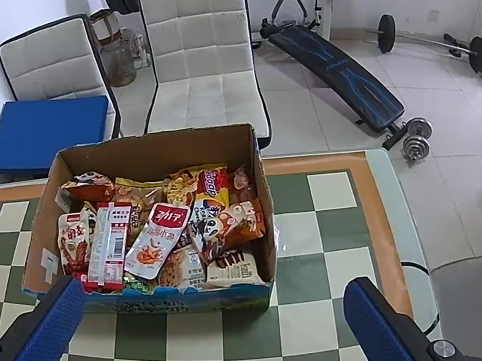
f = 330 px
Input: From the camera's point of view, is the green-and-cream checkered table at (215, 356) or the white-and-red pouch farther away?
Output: The white-and-red pouch.
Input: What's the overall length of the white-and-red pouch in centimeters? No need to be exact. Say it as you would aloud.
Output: Twelve centimetres.
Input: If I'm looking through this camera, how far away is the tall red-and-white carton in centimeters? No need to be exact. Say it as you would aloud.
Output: Forty-three centimetres.
